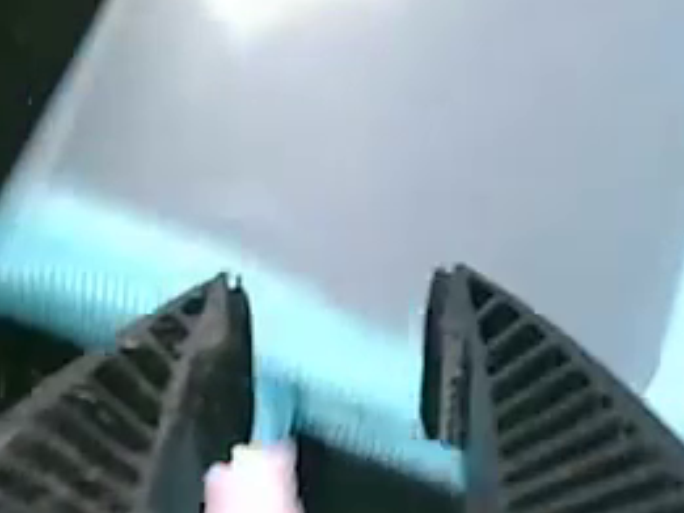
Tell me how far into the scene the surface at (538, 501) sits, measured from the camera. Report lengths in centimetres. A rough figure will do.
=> 10
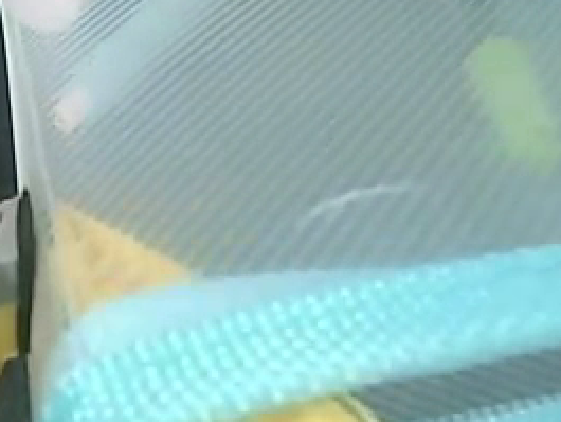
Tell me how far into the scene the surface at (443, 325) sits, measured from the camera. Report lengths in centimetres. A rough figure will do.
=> 9
